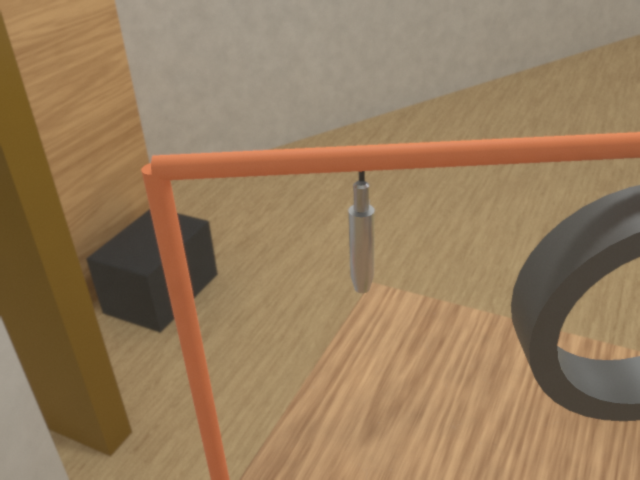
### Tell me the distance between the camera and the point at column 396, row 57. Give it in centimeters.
321.2 centimetres

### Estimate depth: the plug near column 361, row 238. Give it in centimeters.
23.2 centimetres

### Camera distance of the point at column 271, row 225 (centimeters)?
252.5 centimetres

